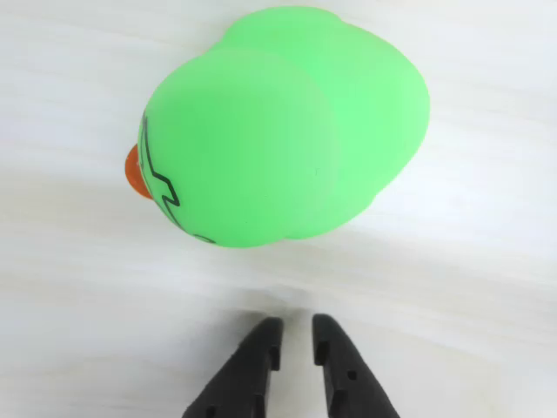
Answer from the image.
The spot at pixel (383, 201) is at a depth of 12 centimeters.
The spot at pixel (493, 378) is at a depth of 12 centimeters.
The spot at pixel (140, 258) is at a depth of 11 centimeters.
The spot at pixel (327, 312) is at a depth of 12 centimeters.
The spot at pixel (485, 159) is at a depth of 12 centimeters.
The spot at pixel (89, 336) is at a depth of 11 centimeters.
